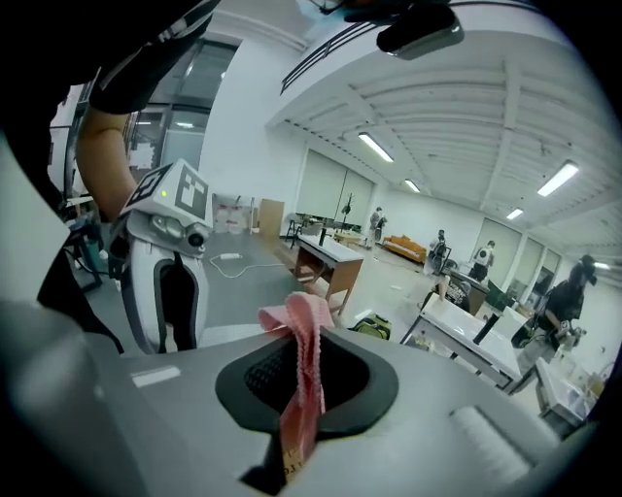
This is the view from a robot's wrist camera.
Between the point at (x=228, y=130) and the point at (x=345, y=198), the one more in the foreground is the point at (x=228, y=130).
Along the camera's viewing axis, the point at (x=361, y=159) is 14ft out.
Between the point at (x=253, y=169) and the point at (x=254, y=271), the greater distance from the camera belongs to the point at (x=253, y=169).
